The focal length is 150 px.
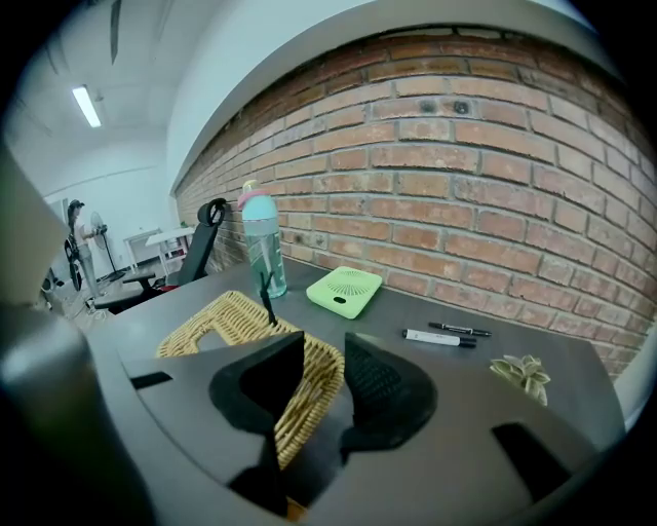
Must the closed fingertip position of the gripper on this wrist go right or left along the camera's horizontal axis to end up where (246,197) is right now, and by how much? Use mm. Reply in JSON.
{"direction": "left", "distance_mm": 156}

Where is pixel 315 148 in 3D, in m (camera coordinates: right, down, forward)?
(-0.032, -0.321, 0.403)

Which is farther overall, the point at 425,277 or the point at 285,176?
the point at 285,176

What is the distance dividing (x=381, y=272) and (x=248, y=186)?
0.380m

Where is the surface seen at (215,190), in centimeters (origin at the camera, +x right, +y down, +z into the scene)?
(-79.7, -47.9, 92.2)

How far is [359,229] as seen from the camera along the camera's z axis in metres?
0.406

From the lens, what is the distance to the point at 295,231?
1.820 feet

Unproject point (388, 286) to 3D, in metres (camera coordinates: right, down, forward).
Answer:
(0.170, 0.078, 0.404)

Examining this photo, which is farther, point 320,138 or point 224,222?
point 224,222

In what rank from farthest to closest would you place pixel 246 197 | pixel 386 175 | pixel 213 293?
pixel 213 293 → pixel 386 175 → pixel 246 197

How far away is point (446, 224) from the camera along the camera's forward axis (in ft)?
0.922

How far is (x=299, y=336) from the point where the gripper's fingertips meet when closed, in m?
0.015

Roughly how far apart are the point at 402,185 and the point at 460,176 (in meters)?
0.124

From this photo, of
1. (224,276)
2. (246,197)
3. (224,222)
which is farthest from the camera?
(224,222)

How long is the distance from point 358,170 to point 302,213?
0.765 feet

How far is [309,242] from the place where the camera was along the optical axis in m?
0.529

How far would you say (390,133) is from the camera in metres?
0.282

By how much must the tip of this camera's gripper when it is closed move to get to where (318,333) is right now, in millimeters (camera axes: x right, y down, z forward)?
(-7, 88, 165)

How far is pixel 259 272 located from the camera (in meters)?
0.357

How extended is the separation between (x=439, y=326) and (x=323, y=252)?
1.231 feet

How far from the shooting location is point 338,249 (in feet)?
1.529

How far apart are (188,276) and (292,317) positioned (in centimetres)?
80.9

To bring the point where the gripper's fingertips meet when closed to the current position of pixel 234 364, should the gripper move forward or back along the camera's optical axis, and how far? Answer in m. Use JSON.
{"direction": "back", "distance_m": 0.054}

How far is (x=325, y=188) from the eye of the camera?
427mm

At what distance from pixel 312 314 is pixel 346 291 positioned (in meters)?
0.090

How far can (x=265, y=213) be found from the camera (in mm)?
299
